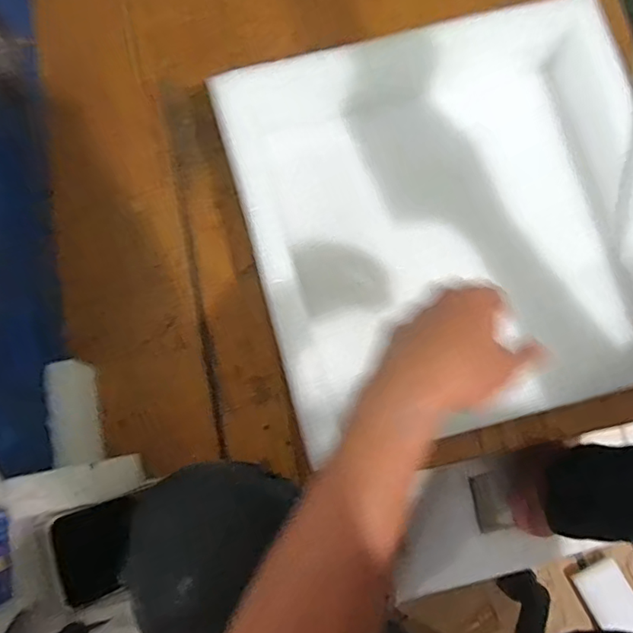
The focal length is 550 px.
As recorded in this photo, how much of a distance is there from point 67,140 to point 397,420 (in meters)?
0.587

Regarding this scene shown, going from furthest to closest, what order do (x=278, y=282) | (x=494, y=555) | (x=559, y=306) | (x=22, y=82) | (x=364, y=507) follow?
(x=494, y=555), (x=22, y=82), (x=559, y=306), (x=278, y=282), (x=364, y=507)

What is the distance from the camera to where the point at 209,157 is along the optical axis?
27.74 inches

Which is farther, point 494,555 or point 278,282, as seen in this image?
point 494,555

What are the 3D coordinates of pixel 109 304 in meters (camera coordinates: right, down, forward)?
(-0.233, -0.011, 0.643)

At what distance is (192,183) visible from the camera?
2.277 ft

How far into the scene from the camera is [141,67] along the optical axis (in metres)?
0.727

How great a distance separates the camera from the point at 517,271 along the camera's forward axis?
2.079ft

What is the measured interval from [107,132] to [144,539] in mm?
522

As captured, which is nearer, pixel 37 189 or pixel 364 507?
pixel 364 507

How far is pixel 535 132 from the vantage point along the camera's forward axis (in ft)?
2.044

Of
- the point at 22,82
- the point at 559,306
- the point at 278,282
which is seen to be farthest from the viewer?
the point at 22,82

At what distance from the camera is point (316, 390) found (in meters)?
0.525

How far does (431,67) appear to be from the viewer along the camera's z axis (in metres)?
0.626

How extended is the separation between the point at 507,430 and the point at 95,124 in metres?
0.612

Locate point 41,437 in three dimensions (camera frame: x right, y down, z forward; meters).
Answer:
(-0.269, 0.120, 0.551)

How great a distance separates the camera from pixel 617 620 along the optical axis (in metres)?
0.799

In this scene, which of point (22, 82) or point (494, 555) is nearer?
point (22, 82)

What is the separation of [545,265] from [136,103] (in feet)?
1.752

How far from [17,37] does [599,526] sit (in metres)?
0.909

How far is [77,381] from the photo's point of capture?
1.954 ft

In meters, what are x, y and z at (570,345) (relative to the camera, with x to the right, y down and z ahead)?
(0.288, 0.033, 0.600)

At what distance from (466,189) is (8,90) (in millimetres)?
520
